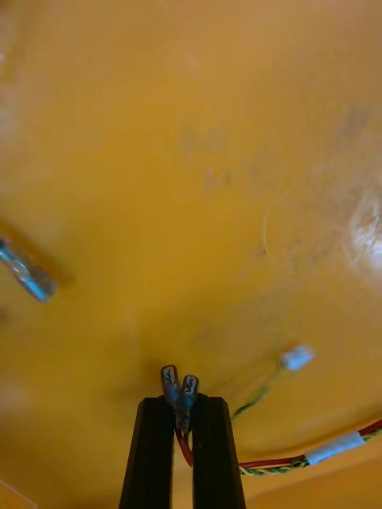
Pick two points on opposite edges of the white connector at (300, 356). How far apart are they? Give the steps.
Real span ≈ 1.1 cm
Opposite edges: (282, 365), (311, 351)
Apparent span = √((311 - 282)² + (365 - 351)²) = 32 px
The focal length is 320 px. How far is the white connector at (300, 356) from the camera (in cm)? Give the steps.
Distance = focal length × real span / apparent span = 320 × 1.1 / 32 = 11.0 cm
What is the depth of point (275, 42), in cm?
6.6
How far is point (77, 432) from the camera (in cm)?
11.9
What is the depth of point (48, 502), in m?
0.140
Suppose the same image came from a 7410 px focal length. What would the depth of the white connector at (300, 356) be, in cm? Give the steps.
Distance = focal length × real span / apparent span = 7410 × 1.1 / 32 = 254.7 cm
